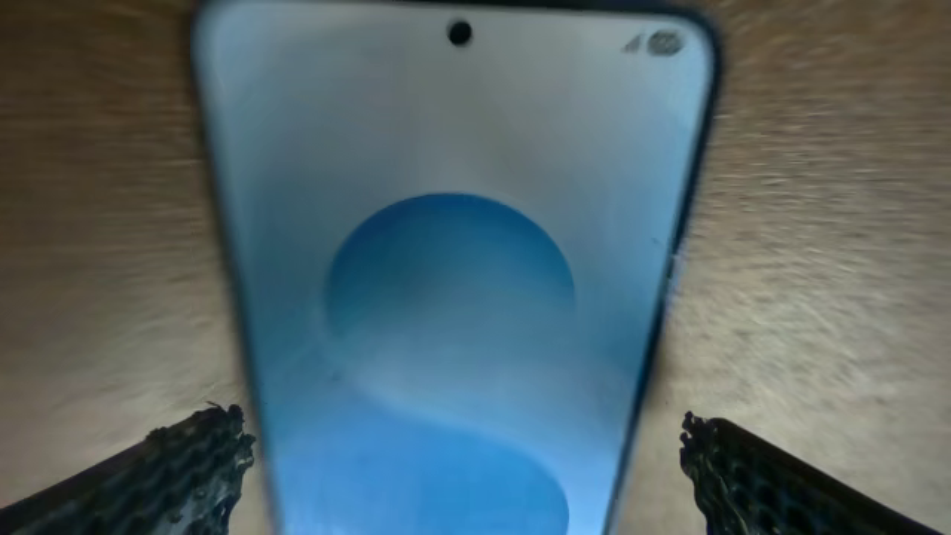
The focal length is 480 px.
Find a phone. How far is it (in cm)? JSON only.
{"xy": [456, 143], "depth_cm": 8.1}
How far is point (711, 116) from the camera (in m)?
0.081
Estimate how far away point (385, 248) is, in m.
0.088
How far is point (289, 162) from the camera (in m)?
0.082
